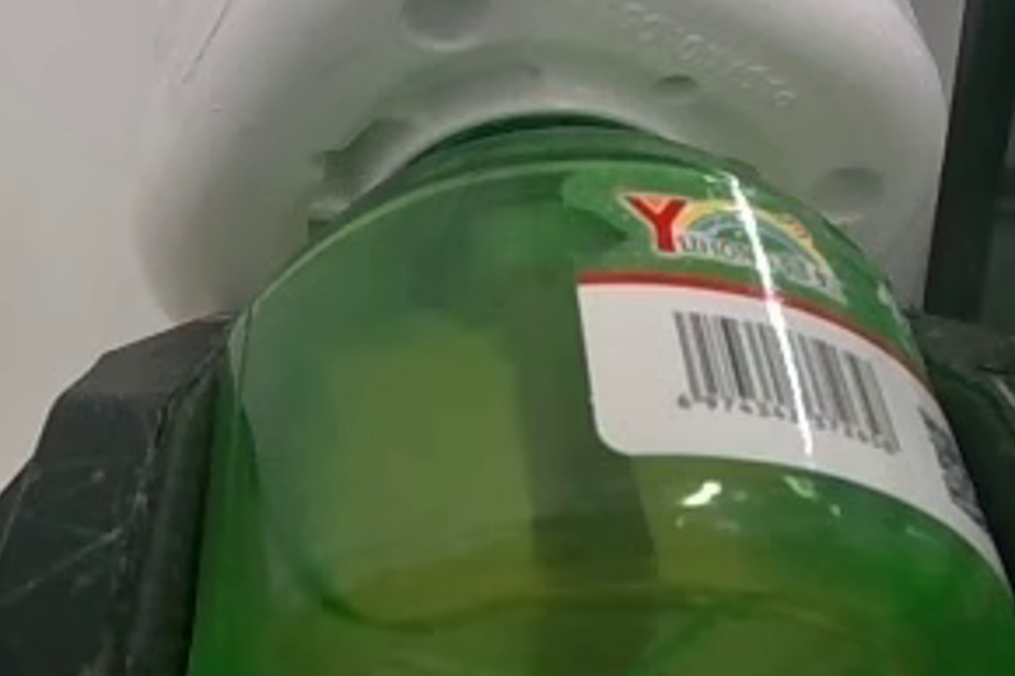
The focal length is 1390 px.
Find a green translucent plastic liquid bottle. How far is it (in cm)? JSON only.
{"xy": [610, 618], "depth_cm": 6.1}
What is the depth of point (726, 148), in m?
0.095
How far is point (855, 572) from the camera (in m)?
0.061
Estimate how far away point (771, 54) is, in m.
0.090
